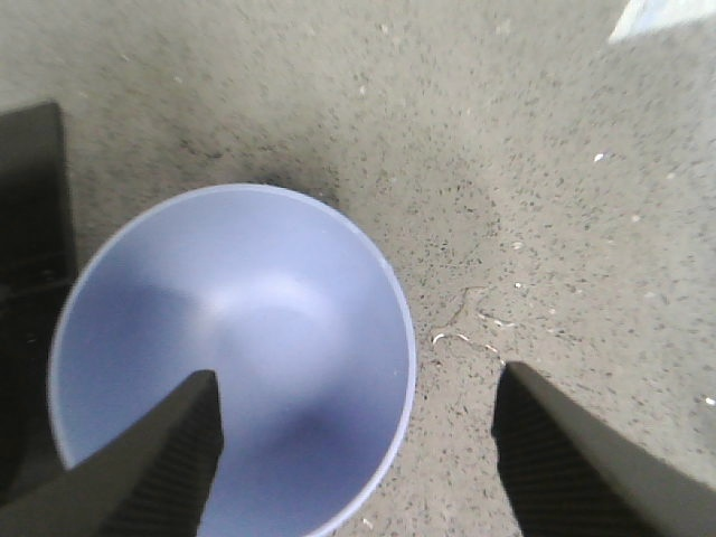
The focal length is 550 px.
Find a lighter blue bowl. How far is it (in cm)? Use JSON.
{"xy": [247, 282], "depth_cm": 28.9}
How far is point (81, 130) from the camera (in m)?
0.342
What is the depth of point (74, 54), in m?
0.356
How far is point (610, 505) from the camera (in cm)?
6.9
